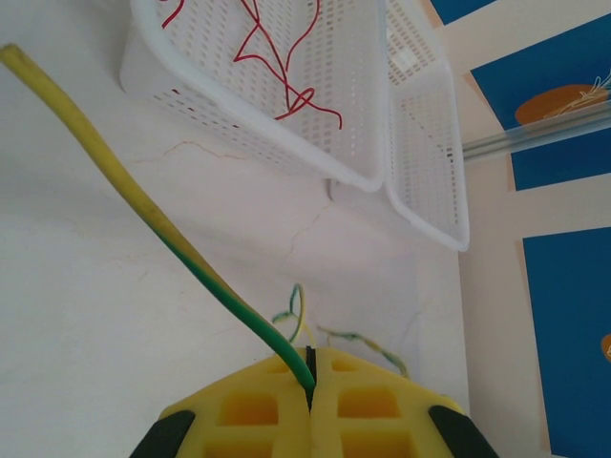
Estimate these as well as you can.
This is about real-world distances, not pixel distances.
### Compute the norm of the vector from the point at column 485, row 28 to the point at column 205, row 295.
Approximately 23.2 inches

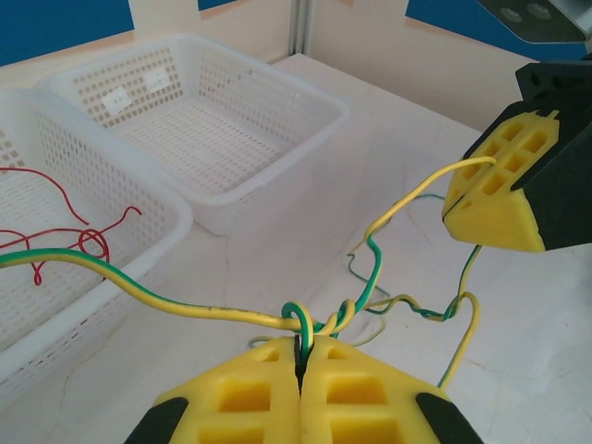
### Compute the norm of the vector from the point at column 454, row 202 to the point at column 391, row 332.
Approximately 9.5 inches

